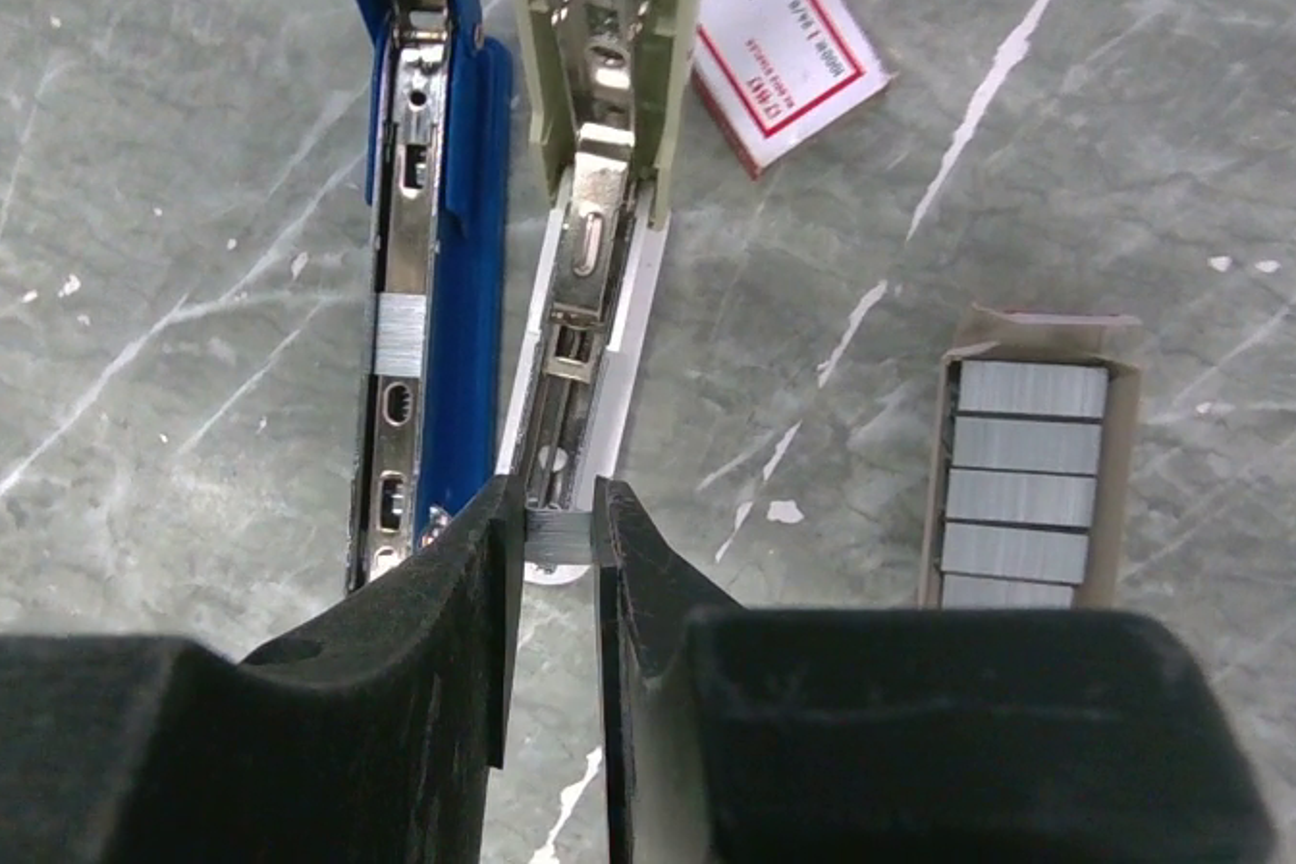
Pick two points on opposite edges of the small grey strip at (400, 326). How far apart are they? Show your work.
Real size ≈ 1.9 cm
Edge pixels: (398, 377), (402, 294)
Size in the image = √((402 - 398)² + (377 - 294)²) = 83 px
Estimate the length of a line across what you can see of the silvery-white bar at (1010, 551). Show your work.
Real size ≈ 3.5 cm
Edge pixels: (941, 545), (1085, 559)
Size in the image = √((1085 - 941)² + (559 - 545)²) = 145 px
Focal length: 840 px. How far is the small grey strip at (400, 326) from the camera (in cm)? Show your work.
Depth = focal length · real size / size in the image = 840 · 1.9 / 83 = 19.2 cm
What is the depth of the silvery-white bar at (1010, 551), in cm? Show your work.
Depth = focal length · real size / size in the image = 840 · 3.5 / 145 = 20.3 cm
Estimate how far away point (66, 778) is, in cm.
3.1
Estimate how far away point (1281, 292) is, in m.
0.202
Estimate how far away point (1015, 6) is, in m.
0.203
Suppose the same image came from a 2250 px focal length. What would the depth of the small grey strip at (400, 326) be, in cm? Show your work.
Depth = focal length · real size / size in the image = 2250 · 1.9 / 83 = 51.5 cm
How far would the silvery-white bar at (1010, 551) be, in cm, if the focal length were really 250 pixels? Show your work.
Depth = focal length · real size / size in the image = 250 · 3.5 / 145 = 6.0 cm
